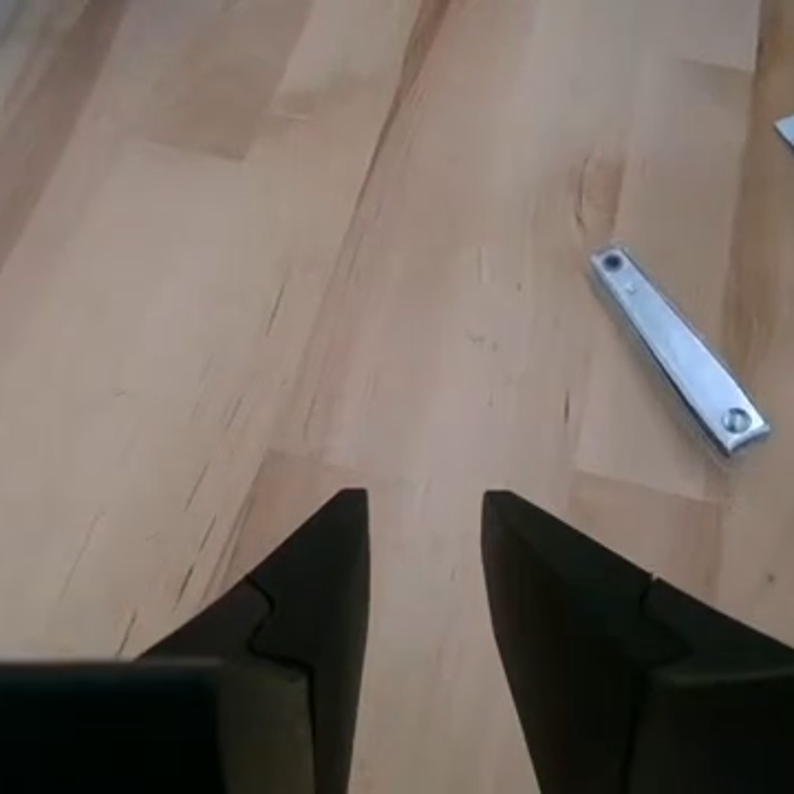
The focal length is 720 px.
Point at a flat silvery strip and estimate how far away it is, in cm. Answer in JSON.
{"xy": [678, 349], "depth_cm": 22.6}
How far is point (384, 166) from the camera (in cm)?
26.7
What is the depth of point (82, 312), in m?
0.239
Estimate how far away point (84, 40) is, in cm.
29.0
